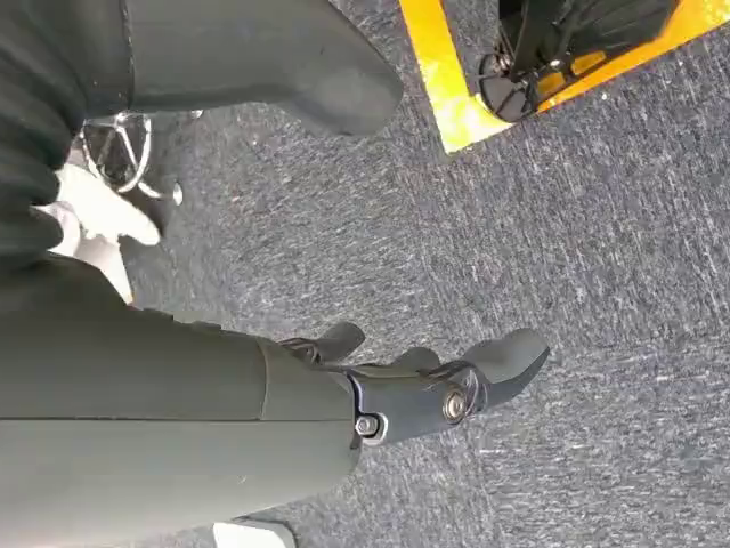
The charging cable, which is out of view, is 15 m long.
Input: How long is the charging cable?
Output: 15 m
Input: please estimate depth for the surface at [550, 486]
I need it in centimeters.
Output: roughly 64.0 centimeters
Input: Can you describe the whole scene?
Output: Dark grey robotic parts reach in from the left, including a jointed finger with visible metal fasteners, above a speckled grey carpet. At the top right there's a bright yellow angled strip with a black item beside it. Some white and shiny metallic things show at the left behind the robot parts.
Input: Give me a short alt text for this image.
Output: Dark robot hand parts held over a grey carpeted floor, with a yellow-edged object at the top right.
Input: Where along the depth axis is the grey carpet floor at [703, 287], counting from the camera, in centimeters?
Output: roughly 49.3 centimeters
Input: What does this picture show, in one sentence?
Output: It's a close view of a dark robotic hand over grey carpet, with a yellow and black object in the top right corner.
